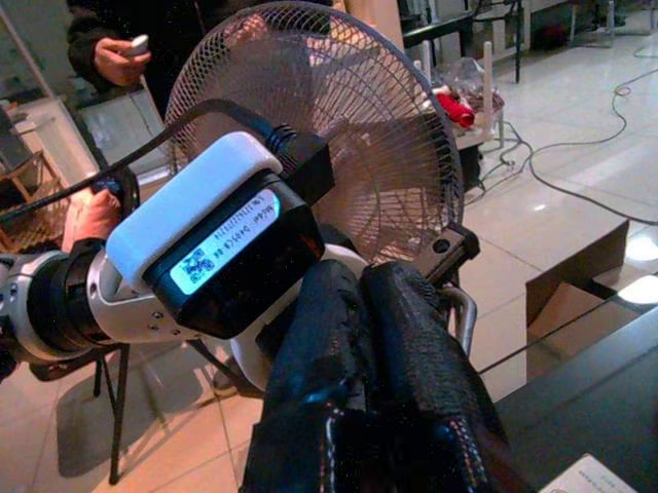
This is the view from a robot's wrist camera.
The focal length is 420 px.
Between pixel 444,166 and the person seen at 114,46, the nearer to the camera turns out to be pixel 444,166.
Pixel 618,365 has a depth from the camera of 38.8cm.
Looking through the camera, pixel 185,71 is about 42.9cm away.
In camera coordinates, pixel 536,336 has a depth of 81.5cm.
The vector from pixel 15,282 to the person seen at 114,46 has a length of 71.1cm.
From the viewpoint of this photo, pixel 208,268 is 9.1cm away.
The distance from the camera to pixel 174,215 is 9.3cm.
